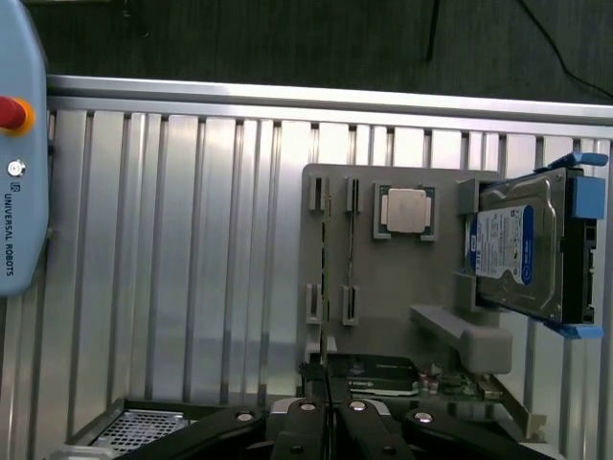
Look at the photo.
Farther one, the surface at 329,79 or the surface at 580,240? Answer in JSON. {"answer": "surface at 329,79"}
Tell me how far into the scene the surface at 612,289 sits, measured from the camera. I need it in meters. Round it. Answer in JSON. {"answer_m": 0.40}
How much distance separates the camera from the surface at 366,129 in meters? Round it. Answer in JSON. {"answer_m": 0.40}
